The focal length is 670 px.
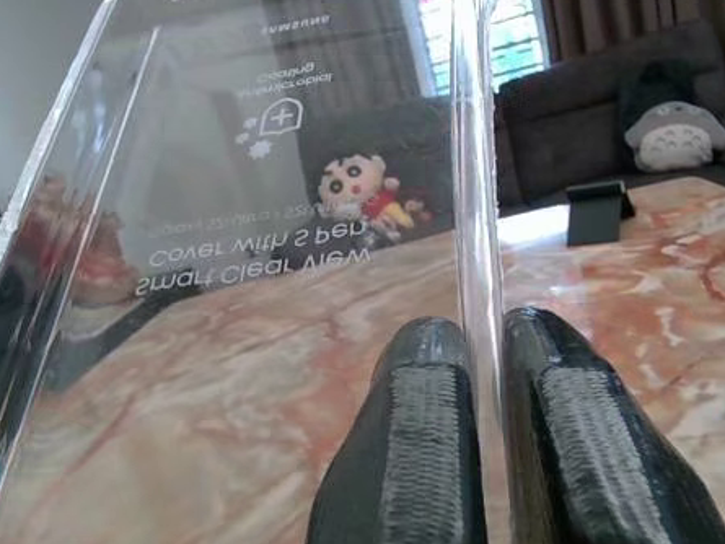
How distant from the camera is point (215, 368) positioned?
177mm

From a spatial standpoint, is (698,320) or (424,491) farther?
(698,320)

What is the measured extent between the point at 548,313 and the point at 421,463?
0.039 metres

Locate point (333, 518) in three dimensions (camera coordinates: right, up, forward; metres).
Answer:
(-0.003, -0.022, 0.059)

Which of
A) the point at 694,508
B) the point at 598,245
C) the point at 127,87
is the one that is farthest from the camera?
the point at 598,245

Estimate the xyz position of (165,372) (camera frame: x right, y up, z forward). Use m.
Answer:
(-0.051, -0.026, 0.178)

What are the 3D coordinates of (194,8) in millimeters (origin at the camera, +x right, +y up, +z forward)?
(-41, 65, 171)

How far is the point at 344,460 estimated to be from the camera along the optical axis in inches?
2.53

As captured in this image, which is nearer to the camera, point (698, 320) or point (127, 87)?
point (127, 87)

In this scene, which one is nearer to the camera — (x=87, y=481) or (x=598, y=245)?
(x=87, y=481)

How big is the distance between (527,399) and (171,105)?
0.126 m

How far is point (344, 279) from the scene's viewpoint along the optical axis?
16.1 cm

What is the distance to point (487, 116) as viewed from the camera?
11.6 cm

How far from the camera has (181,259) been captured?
0.168 metres

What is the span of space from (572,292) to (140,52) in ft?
1.833

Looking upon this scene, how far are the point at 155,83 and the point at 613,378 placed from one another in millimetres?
137

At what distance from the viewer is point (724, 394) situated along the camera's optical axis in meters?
0.408

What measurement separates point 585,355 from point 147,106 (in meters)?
0.129

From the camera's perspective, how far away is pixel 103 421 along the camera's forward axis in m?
0.177

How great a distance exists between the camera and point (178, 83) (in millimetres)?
166

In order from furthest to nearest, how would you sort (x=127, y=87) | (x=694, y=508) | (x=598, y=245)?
(x=598, y=245) > (x=127, y=87) > (x=694, y=508)

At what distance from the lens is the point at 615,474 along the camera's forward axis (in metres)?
0.058
